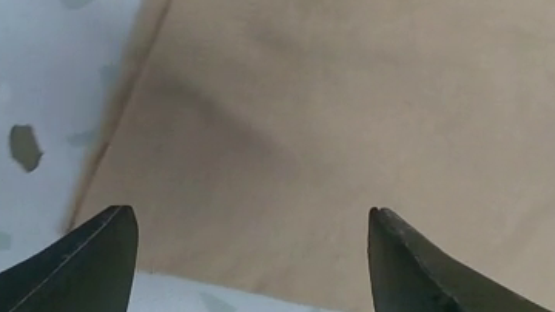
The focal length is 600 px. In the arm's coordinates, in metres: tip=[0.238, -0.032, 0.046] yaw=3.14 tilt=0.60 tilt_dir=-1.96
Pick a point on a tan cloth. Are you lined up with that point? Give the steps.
Tan cloth: at (469, 5)
Spot straight below the gripper: (222, 167)
Error right in the image: about 0.080 m
Error up in the image: about 0.047 m
Image right, in the arm's axes = (cos(yaw), sin(yaw)) = (cos(3.14), sin(3.14)) = (-1.000, 0.002)
Image up, in the arm's axes = (-sin(yaw), cos(yaw)) = (-0.002, -1.000)
Move = error right * image right + error up * image up = 0.080 * (-1.000, 0.002) + 0.047 * (-0.002, -1.000) = (-0.080, -0.047) m
New position = tip + move = (0.238, -0.032) + (-0.080, -0.047) = (0.158, -0.079) m
Distance to move = sqrt((-0.080)^2 + (-0.047)^2) = 0.093 m
Lined up (within 0.02 m)? 0.093 >= 0.02, so no
